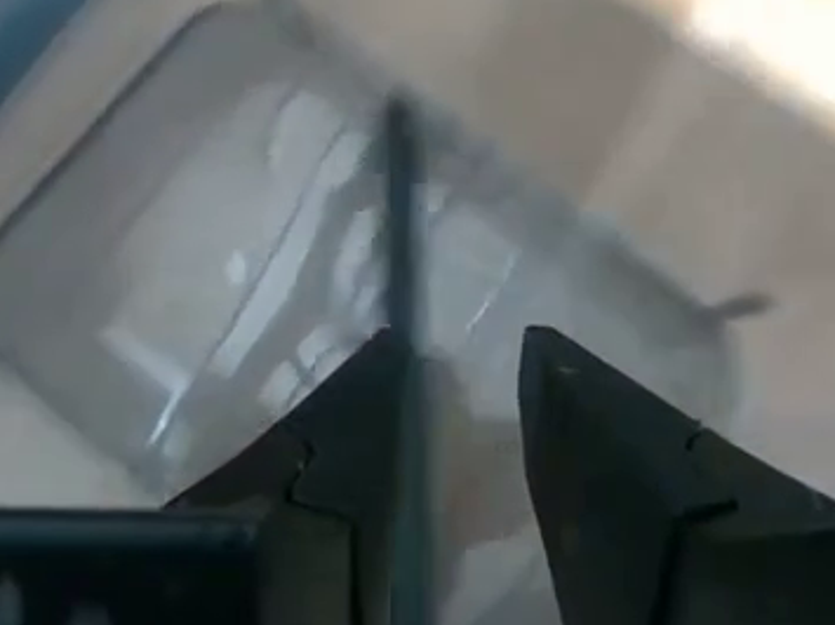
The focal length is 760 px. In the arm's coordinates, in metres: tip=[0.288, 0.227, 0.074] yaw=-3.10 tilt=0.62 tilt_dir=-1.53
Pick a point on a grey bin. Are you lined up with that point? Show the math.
Grey bin: pixel (342, 269)
Spot straight below the gripper: (441, 392)
Error right in the image: about -0.025 m
Error up in the image: about 0.030 m
Image right, in the arm's axes = (cos(yaw), sin(yaw)) = (cos(-3.10), sin(-3.10)) = (-0.999, -0.042)
Image up, in the arm's axes = (-sin(yaw), cos(yaw)) = (0.042, -0.999)
Move = error right * image right + error up * image up = -0.025 * (-0.999, -0.042) + 0.030 * (0.042, -0.999) = (0.026, -0.029) m
Goal = tip + move = (0.288, 0.227) + (0.026, -0.029) = (0.314, 0.198) m
Distance to move = sqrt(0.026^2 + (-0.029)^2) = 0.039 m
Lined up (within 0.02 m)? 0.039 >= 0.02, so no
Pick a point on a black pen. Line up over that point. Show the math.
Black pen: pixel (396, 269)
Spot straight below the gripper: (441, 392)
Error right in the image: about -0.011 m
Error up in the image: about 0.029 m
Image right, in the arm's axes = (cos(yaw), sin(yaw)) = (cos(-3.10), sin(-3.10)) = (-0.999, -0.042)
Image up, in the arm's axes = (-sin(yaw), cos(yaw)) = (0.042, -0.999)
Move = error right * image right + error up * image up = -0.011 * (-0.999, -0.042) + 0.029 * (0.042, -0.999) = (0.012, -0.029) m
Goal = tip + move = (0.288, 0.227) + (0.012, -0.029) = (0.300, 0.198) m
Distance to move = sqrt(0.012^2 + (-0.029)^2) = 0.031 m
Lined up to begin with (within 0.02 m)? 0.031 >= 0.02, so no
